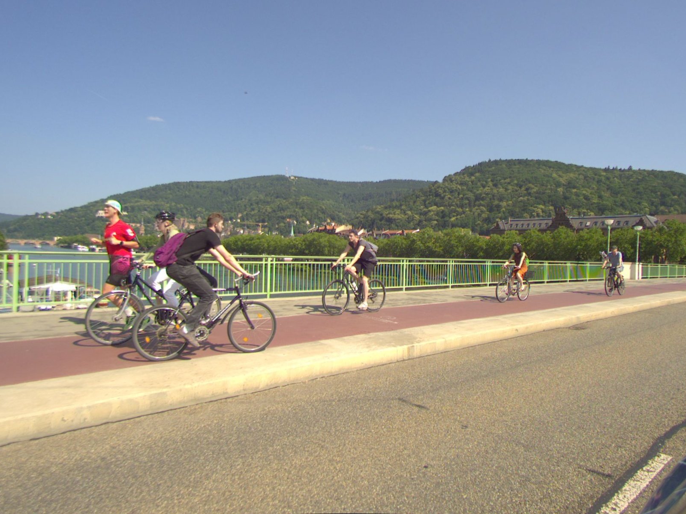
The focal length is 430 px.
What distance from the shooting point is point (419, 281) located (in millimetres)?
14246

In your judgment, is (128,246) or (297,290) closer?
(128,246)

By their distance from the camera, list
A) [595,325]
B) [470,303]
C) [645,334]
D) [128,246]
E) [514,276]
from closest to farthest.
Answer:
[128,246] → [645,334] → [595,325] → [470,303] → [514,276]

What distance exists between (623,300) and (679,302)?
3767mm

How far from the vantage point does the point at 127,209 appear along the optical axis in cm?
634

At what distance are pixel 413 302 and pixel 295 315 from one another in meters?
3.81

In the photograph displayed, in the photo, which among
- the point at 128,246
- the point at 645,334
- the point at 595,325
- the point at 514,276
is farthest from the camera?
the point at 514,276

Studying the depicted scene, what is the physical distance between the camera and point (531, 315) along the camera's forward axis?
9507 millimetres

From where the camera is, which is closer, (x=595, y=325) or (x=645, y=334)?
(x=645, y=334)

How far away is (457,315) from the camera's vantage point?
8848 millimetres

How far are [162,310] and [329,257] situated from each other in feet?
23.4

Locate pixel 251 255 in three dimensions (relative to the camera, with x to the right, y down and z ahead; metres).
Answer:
(-2.21, -0.05, 10.31)

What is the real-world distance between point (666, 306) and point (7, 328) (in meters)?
17.2

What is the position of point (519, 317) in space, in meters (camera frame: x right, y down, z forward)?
(3.78, 1.25, 9.04)

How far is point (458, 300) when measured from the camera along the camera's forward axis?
38.7ft

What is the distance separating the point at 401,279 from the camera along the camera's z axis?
45.1ft

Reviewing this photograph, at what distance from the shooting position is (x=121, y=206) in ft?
20.6

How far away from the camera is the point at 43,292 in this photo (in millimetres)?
7832

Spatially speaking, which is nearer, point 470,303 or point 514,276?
point 470,303

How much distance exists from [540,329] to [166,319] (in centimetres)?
719

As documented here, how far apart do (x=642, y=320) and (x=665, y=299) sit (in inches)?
202

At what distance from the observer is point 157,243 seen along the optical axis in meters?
4.86

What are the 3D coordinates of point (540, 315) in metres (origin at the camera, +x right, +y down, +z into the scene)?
(4.48, 1.27, 9.61)
